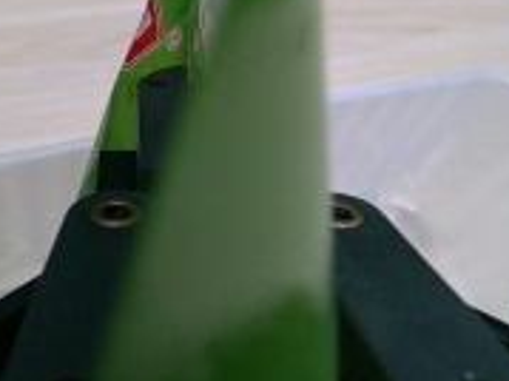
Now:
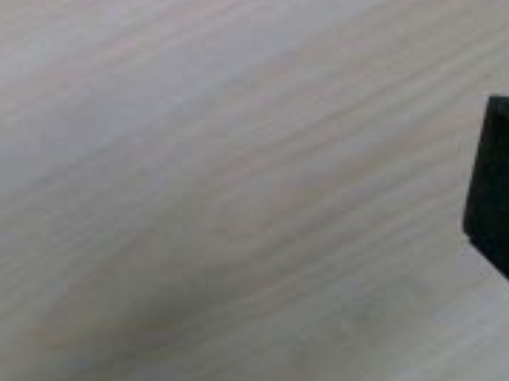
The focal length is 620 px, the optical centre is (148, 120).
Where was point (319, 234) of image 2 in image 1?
out of view
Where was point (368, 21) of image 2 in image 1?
out of view
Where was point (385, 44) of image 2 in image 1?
out of view
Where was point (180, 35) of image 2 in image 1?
out of view
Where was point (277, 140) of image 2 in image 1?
out of view
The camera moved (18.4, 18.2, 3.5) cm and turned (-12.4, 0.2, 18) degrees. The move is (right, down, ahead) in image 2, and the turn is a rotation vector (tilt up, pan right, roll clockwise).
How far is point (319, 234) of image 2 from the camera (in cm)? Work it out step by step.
In image 1: out of view, so can't triangulate
Estimated depth ≈ 16.1 cm
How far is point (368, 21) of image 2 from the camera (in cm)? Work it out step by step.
In image 1: out of view, so can't triangulate
Estimated depth ≈ 18.3 cm
